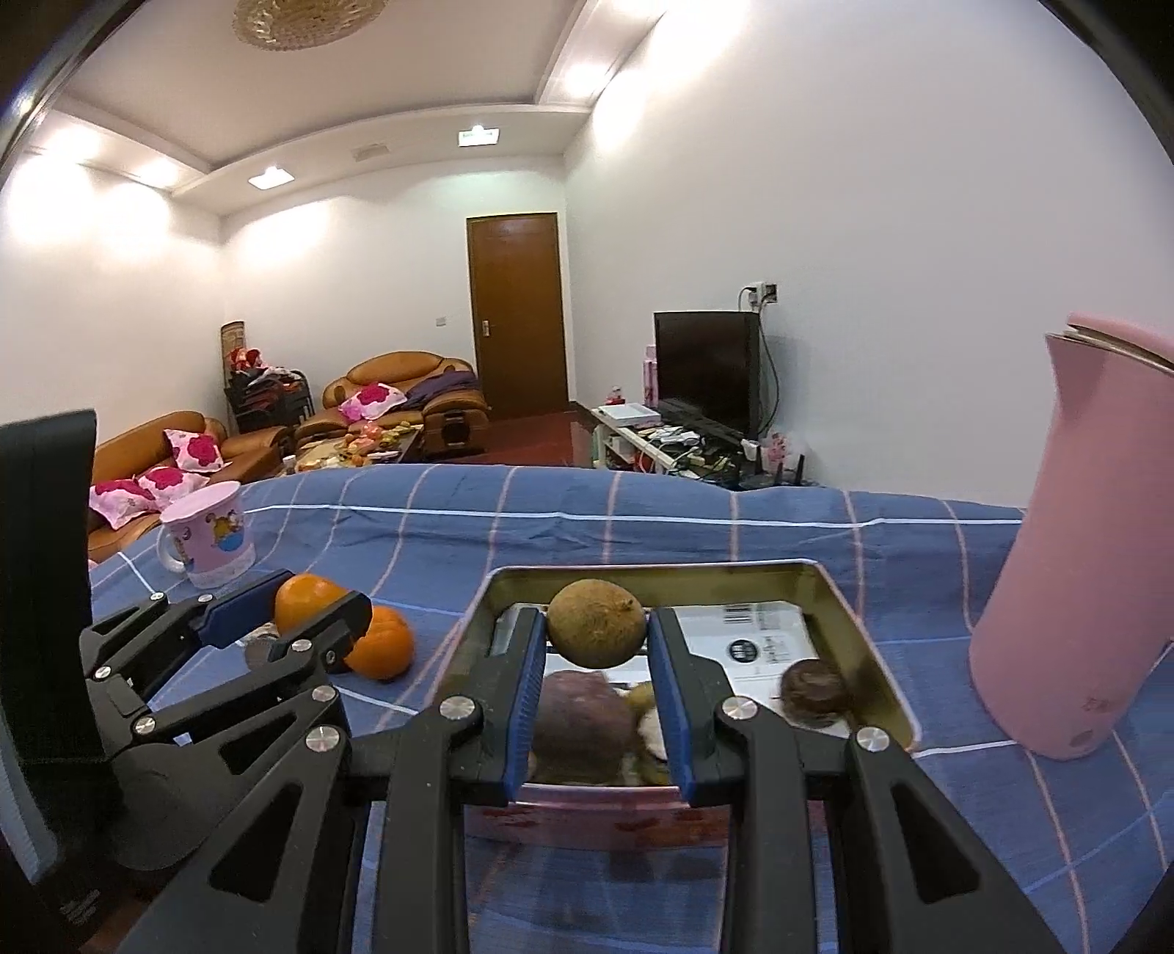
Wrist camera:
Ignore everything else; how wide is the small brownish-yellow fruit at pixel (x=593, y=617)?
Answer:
~1.0in.
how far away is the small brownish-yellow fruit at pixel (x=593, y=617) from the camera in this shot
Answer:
~4.4in.
